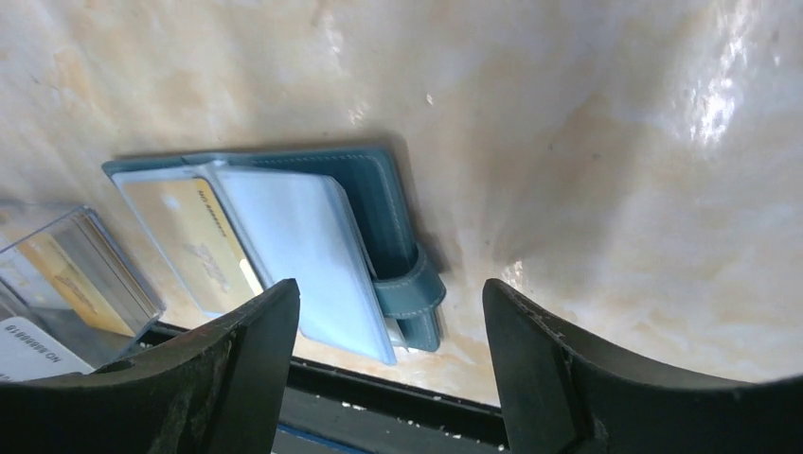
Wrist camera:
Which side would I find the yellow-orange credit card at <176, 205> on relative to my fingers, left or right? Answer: Left
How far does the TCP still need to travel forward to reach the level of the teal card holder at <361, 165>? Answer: Roughly 27 millimetres
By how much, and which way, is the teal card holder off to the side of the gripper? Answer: 10 millimetres left
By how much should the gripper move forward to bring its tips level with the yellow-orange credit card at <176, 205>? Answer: Roughly 52 millimetres
